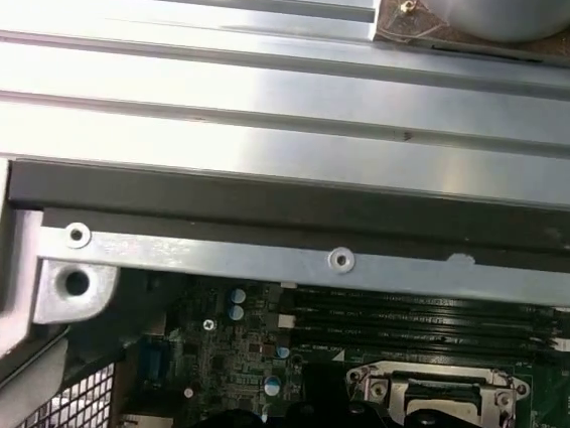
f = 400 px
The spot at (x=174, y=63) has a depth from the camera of 26.1 centimeters.
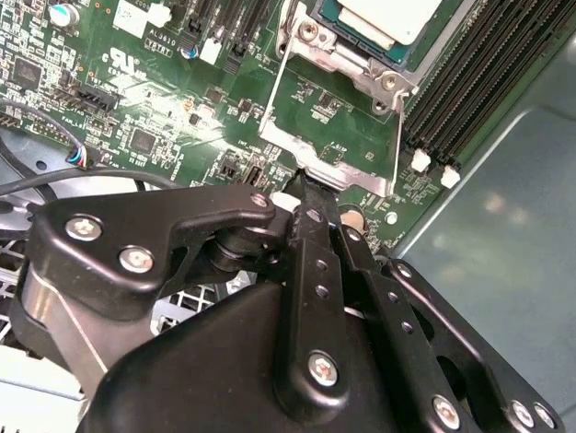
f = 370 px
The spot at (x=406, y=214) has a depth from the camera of 22.3 centimeters.
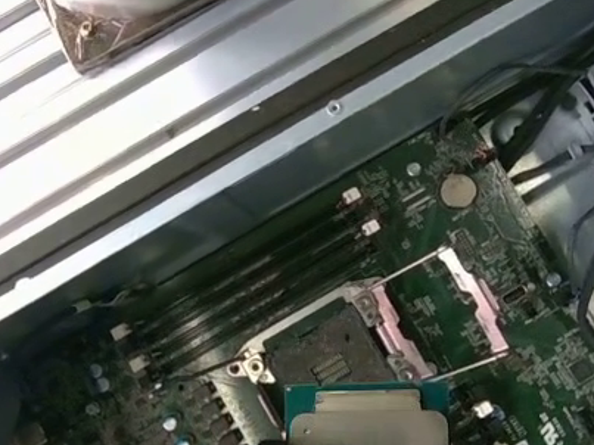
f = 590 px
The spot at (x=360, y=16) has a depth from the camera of 36.6 centimeters.
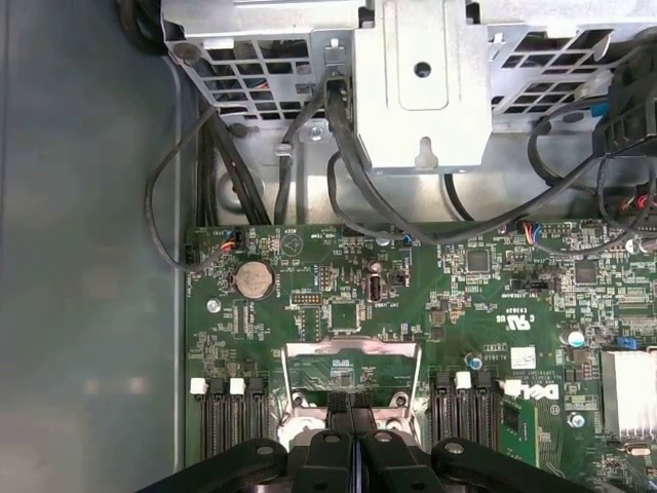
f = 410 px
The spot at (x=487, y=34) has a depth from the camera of 14.8 centimeters.
